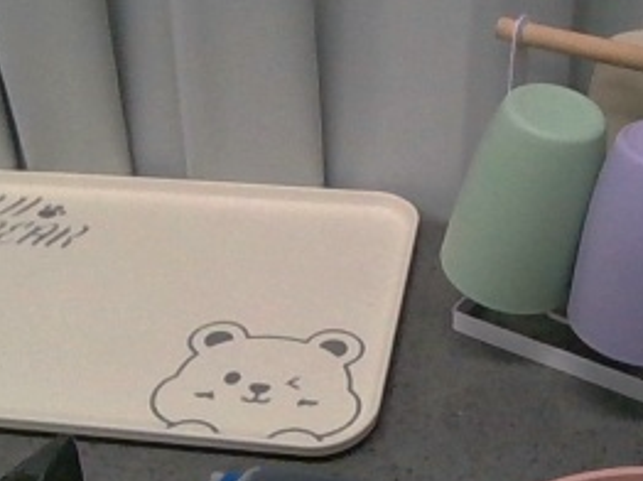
From the lens, pixel <261, 62> is about 676 millimetres away.
The scene depth at pixel <406, 99> is 681 millimetres.
Pixel <322, 219> appears at a camera distance of 715 millimetres.
